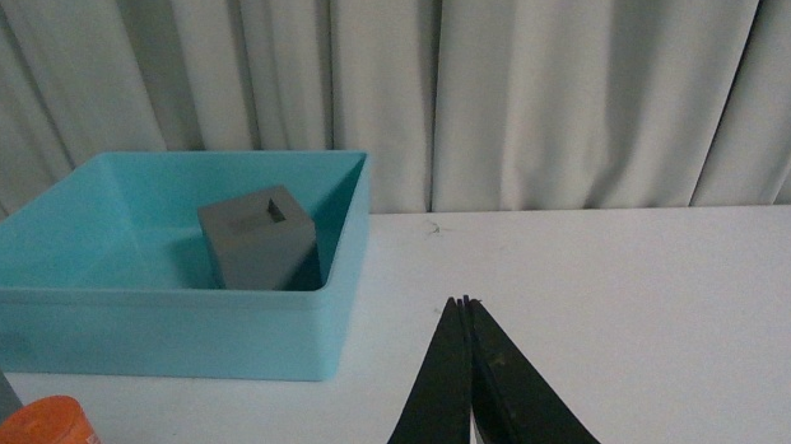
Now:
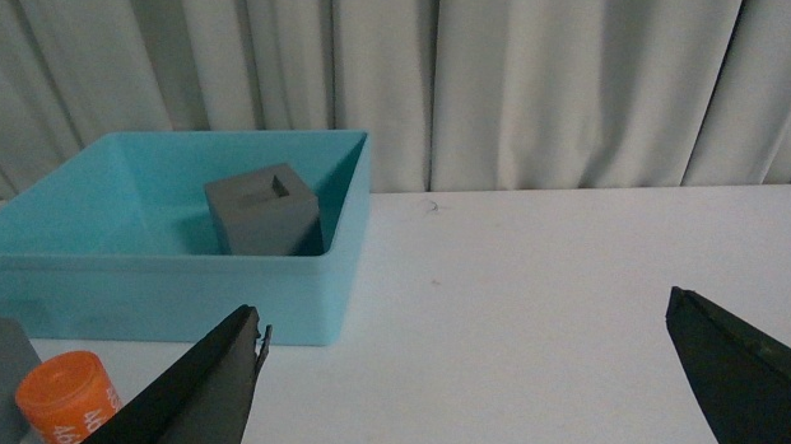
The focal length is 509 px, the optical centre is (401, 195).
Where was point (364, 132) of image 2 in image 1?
[364, 153]
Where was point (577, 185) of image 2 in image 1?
[583, 205]
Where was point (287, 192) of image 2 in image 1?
[283, 217]
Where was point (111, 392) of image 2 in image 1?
[92, 440]
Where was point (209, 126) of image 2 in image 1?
[203, 143]
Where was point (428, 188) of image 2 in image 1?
[429, 209]
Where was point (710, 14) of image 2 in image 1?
[721, 32]
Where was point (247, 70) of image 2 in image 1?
[243, 88]
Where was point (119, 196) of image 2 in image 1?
[110, 217]
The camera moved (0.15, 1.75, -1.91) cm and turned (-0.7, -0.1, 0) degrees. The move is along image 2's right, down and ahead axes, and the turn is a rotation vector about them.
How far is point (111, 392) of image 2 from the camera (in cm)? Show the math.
Same point in image 1: (92, 440)
Lens distortion: small
With the camera's turn undone = (92, 440) rotated by (0.7, 0.1, 0) degrees = (95, 432)
Disparity in y = 432 − 392 = 40 px
Pixels from centre = 432 − 195 = 237 px
Depth = (focal length × move down − pixels from centre × move ahead) ÷ disparity = (509 × 1.75 − 237 × (-1.91)) ÷ 40 = (890.75 − (-452.67)) ÷ 40 = 1343.42 ÷ 40 = 33.6 cm
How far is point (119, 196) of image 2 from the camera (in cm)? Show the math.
Same point in image 1: (110, 217)
Lens distortion: small
With the camera's turn undone = (110, 217) rotated by (0.7, 0.1, 0) degrees = (111, 211)
Disparity in y = 211 − 196 = 15 px
Pixels from centre = 211 − 195 = 16 px
Depth = (focal length × move down − pixels from centre × move ahead) ÷ disparity = (509 × 1.75 − 16 × (-1.91)) ÷ 15 = (890.75 − (-30.56)) ÷ 15 = 921.31 ÷ 15 = 61.4 cm
